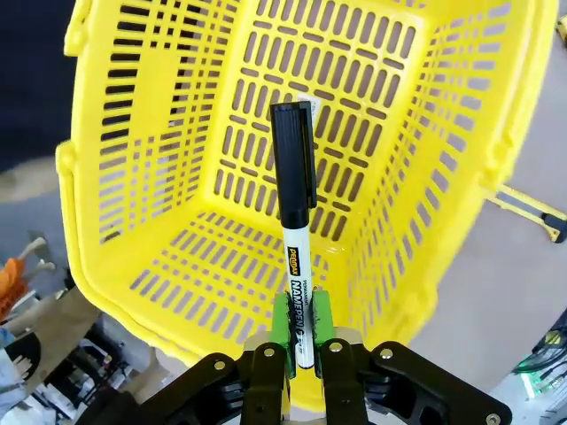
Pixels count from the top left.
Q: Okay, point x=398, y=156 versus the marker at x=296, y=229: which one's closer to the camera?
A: It's the marker at x=296, y=229.
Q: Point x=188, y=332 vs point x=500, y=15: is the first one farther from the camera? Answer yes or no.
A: yes
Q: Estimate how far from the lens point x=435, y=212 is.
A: It's 16.5 centimetres away.
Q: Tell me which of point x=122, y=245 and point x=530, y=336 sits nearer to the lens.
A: Point x=122, y=245 sits closer.
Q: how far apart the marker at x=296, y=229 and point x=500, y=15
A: approx 16.2 centimetres
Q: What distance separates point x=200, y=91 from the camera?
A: Point x=200, y=91 sits about 29.5 centimetres away.
